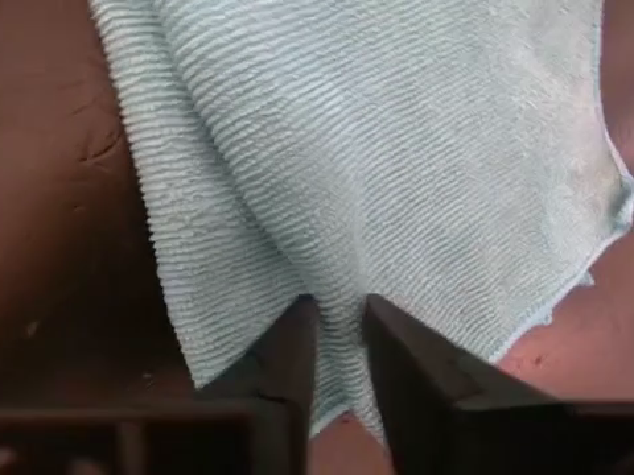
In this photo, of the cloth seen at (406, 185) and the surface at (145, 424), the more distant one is the cloth seen at (406, 185).
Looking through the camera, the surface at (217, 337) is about 4 inches away.
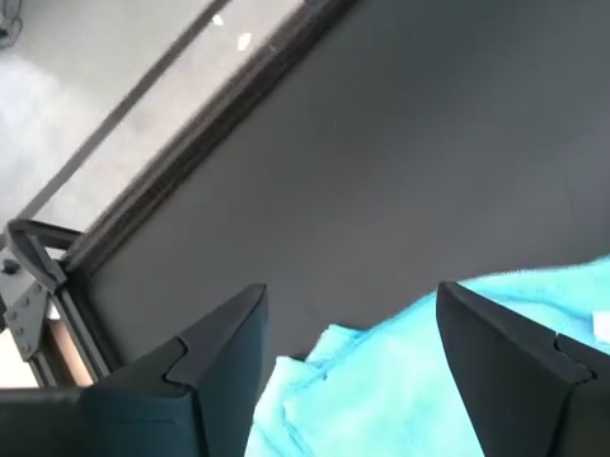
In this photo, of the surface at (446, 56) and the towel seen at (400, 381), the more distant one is the surface at (446, 56).
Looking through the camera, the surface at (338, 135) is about 14 inches away.
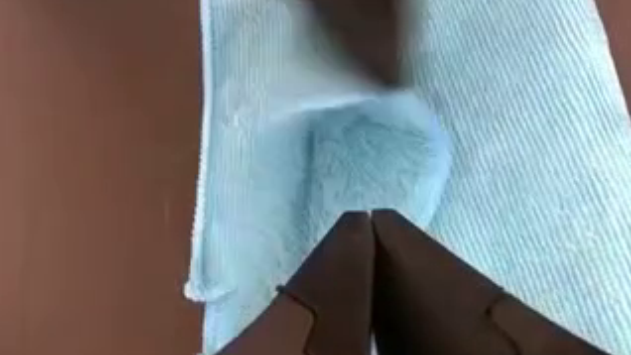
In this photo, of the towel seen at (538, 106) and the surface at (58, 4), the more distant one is the surface at (58, 4).
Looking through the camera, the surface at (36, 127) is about 11 inches away.
